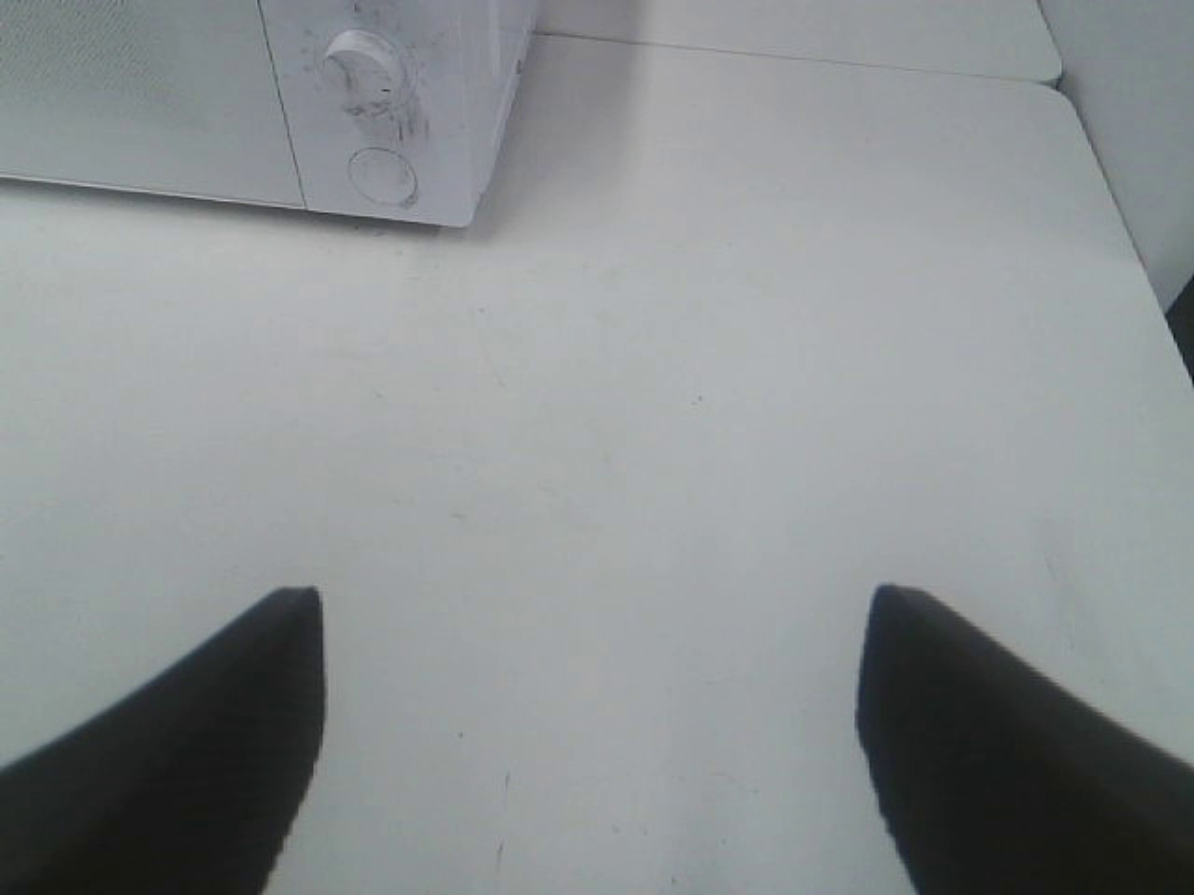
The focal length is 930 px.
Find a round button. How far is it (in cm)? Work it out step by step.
Pixel: (383, 178)
Edge pixels: (349, 173), (414, 178)
Apparent size = √((414 − 349)² + (178 − 173)²) = 65 px
Physical size ≈ 3.5 cm
Depth = focal length × physical size ÷ apparent size = 930 × 3.5 ÷ 65 = 50.1 cm
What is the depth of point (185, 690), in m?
0.089
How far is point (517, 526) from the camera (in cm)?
41.4
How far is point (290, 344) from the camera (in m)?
0.477
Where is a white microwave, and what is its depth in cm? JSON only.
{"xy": [346, 107], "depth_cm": 44.5}
